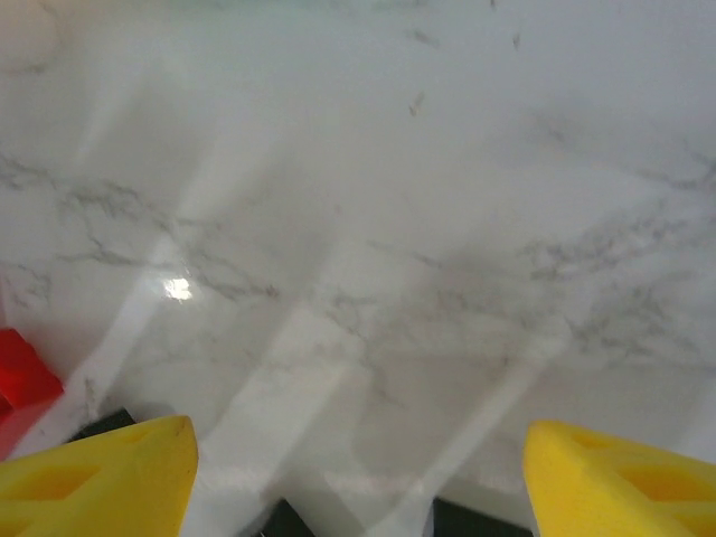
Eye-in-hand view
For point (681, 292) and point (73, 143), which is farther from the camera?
point (73, 143)
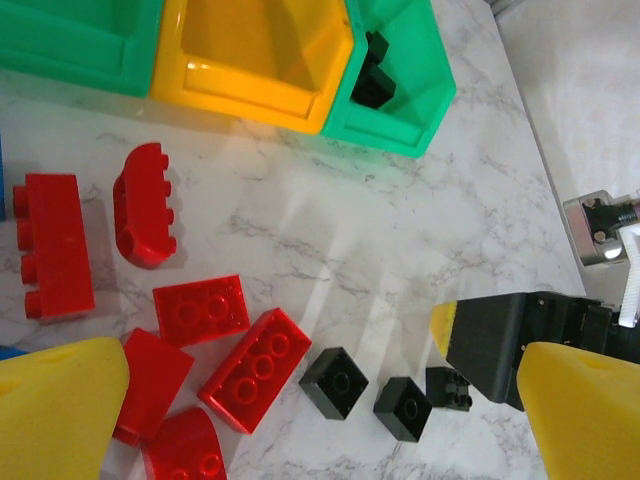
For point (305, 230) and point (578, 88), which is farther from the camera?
point (578, 88)
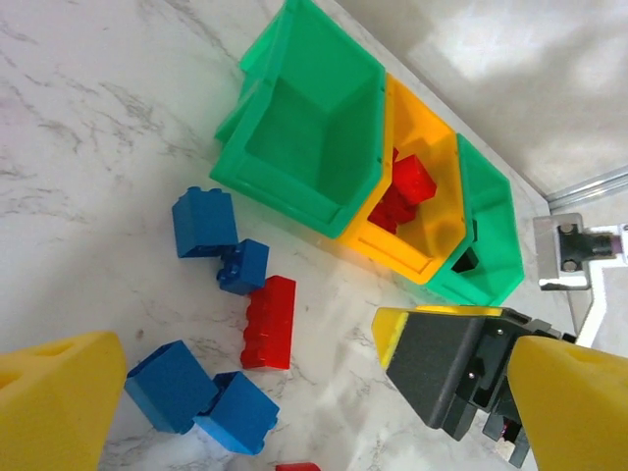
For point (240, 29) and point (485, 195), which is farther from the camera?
point (485, 195)
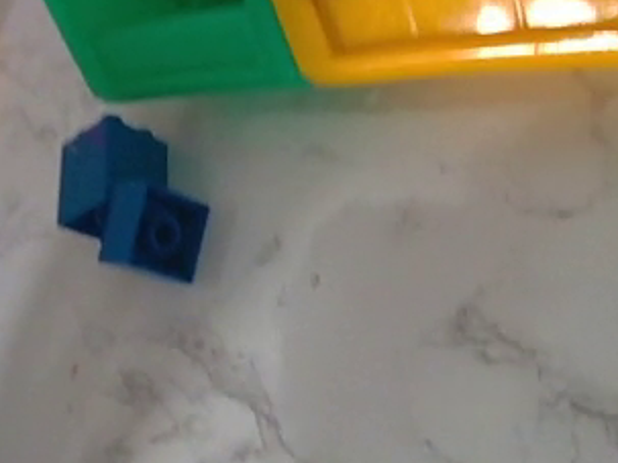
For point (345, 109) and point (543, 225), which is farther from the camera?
point (345, 109)
